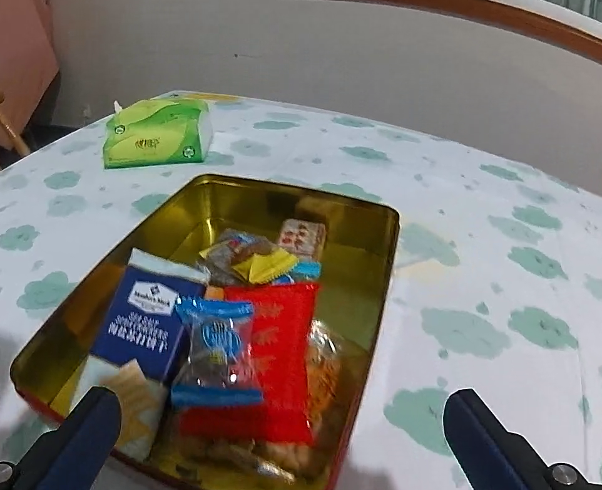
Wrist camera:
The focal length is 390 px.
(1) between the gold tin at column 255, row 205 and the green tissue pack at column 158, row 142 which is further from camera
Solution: green tissue pack
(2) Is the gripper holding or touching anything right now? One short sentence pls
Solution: No, the jaws are open with nothing held between them.
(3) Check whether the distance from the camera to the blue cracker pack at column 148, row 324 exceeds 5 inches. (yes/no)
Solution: yes
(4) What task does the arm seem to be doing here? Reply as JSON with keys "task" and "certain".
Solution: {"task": "picking snacks from or placing them into an open container", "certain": false}
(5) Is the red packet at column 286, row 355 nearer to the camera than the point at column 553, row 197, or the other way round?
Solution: red packet at column 286, row 355
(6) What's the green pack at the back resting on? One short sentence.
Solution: It's resting on a table covered with a white cloth with green blotches.
